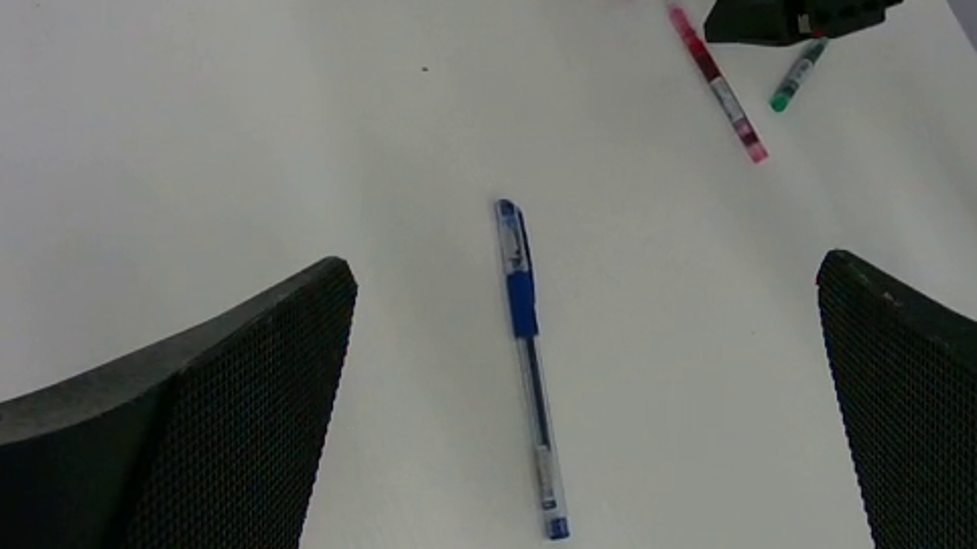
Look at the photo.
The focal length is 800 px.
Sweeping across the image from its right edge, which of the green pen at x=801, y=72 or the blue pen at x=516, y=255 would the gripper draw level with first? The green pen
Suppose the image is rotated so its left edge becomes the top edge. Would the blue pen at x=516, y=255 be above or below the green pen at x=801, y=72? Above
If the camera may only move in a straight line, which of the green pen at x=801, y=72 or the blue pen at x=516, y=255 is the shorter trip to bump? The blue pen
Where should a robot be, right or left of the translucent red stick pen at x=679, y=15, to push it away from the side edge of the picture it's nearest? Right
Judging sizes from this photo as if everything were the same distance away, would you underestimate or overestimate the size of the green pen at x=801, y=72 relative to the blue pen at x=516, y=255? Underestimate
